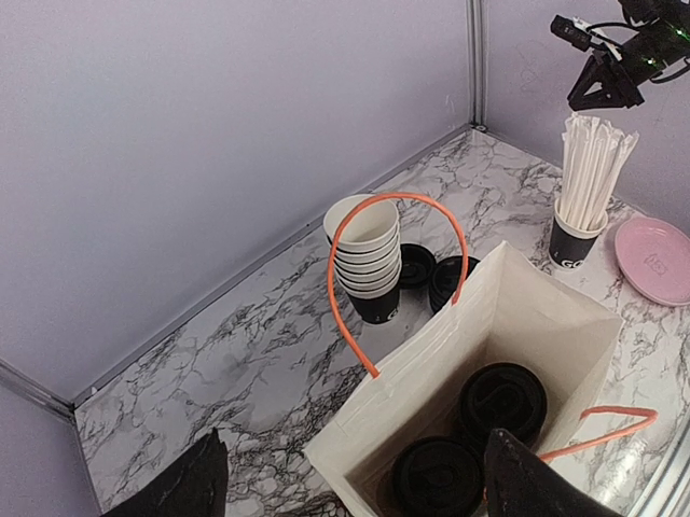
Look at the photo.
the paper bag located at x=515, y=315 along-axis offset from the jaw tips:
19.1 cm
the paper bag L/R of the jaws:
right
